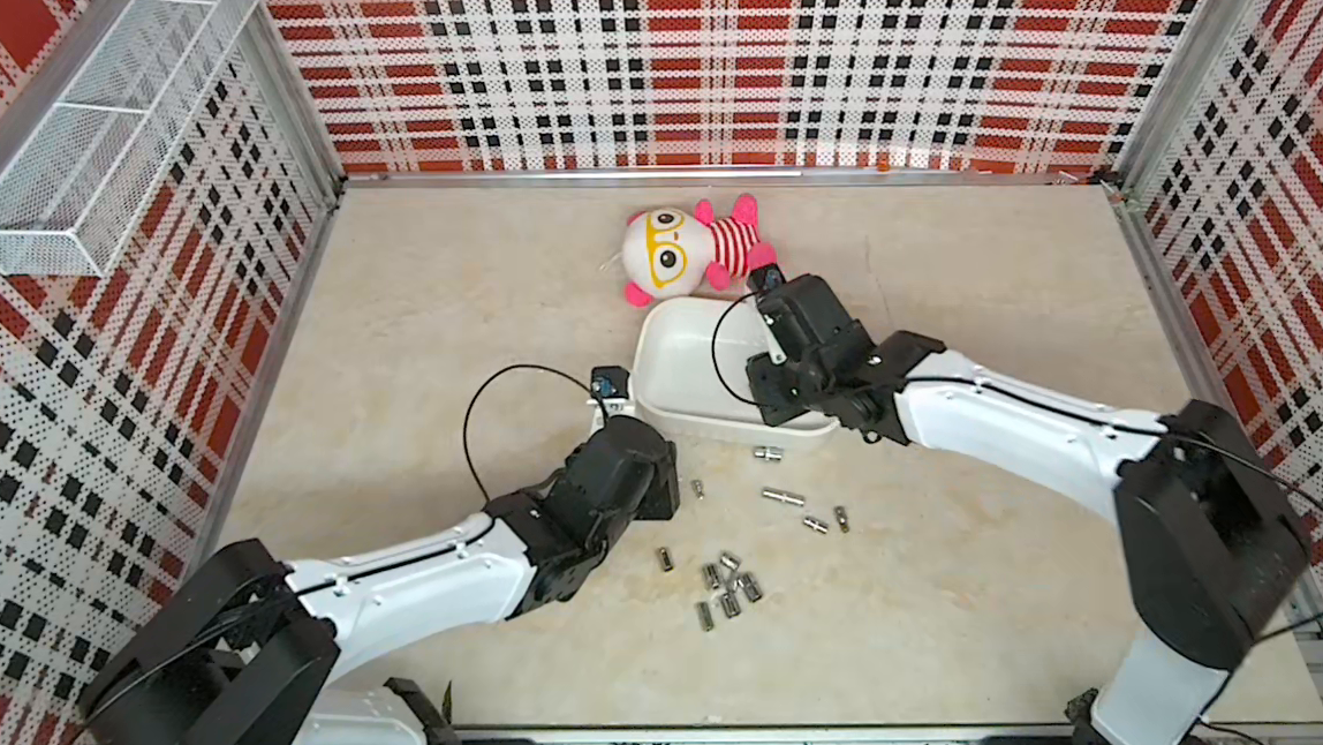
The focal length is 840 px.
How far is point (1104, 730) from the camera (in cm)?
63.9
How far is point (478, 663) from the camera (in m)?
0.818
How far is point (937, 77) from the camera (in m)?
1.175
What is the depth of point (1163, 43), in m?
1.104
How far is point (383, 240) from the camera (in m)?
1.180
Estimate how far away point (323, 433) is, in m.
0.987
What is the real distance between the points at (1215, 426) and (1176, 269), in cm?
78.3
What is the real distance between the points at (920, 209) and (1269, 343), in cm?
44.1
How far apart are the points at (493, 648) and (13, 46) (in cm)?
68.1
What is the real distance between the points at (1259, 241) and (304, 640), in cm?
106.3
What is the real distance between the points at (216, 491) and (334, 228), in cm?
38.7
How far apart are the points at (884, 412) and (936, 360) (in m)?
0.055
